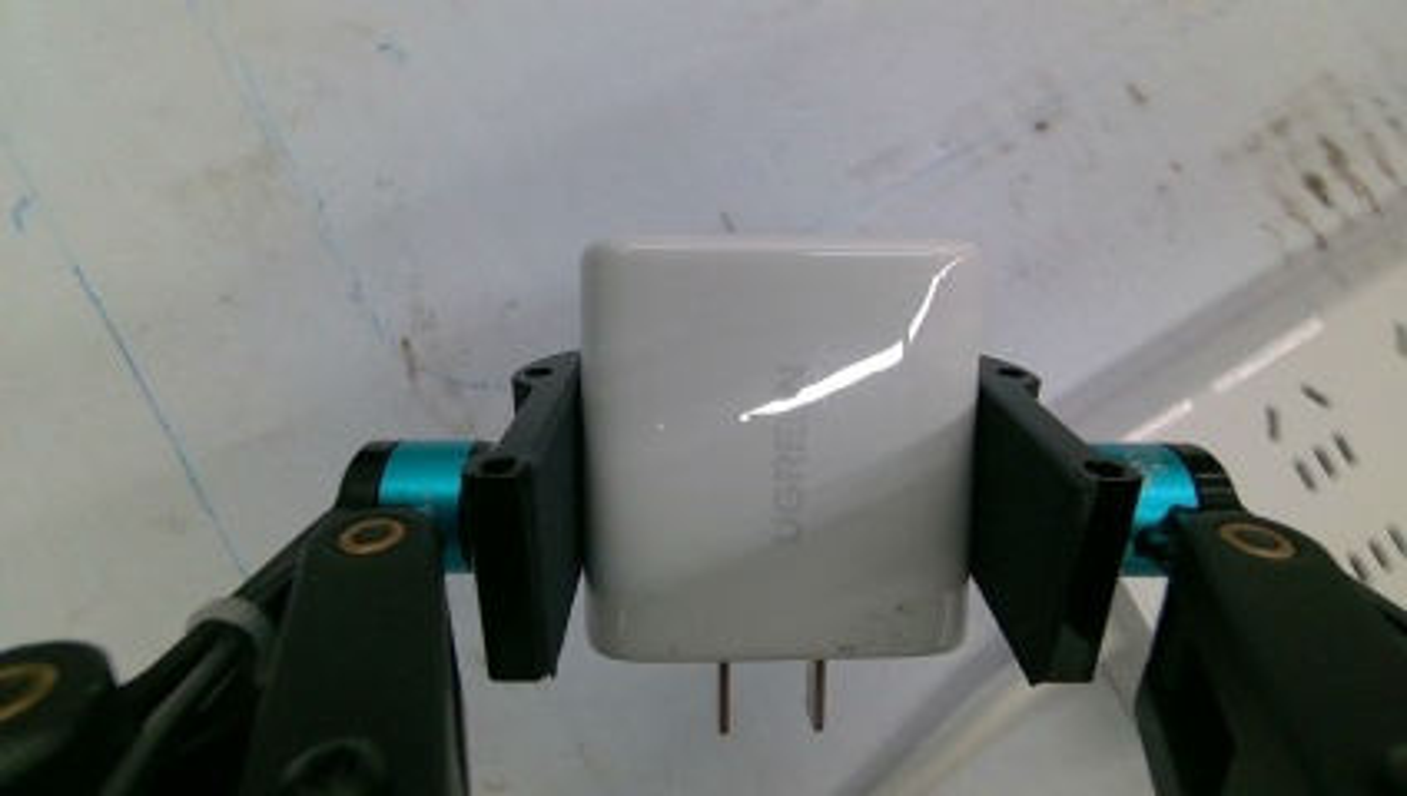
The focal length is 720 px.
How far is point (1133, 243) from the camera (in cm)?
20.1
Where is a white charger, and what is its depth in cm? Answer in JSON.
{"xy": [778, 349], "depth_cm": 9.1}
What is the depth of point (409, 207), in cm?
18.0
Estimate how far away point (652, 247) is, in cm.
8.9
